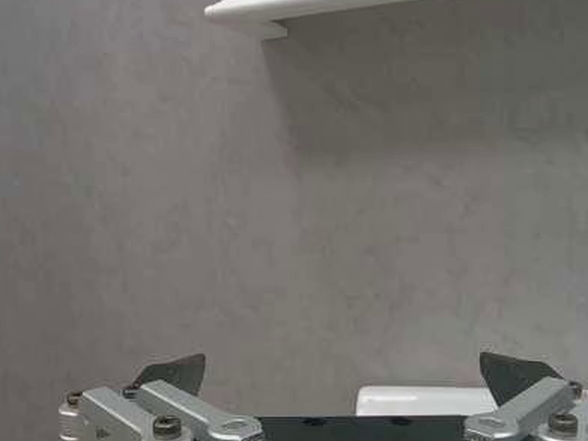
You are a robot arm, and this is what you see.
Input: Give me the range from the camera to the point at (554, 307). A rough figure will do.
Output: It's roughly 0.55 metres from the lens.
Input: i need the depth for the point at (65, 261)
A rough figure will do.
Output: The camera is 0.71 metres from the point at (65, 261).
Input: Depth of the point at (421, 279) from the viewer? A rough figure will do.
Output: About 0.59 metres.
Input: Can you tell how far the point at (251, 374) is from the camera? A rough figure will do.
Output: I'd say 0.66 metres.
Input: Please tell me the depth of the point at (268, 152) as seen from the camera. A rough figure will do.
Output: Estimated at 0.61 metres.
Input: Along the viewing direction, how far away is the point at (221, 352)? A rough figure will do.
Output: I'd say 0.66 metres.
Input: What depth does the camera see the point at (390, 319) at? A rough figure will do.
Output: The camera is 0.60 metres from the point at (390, 319).
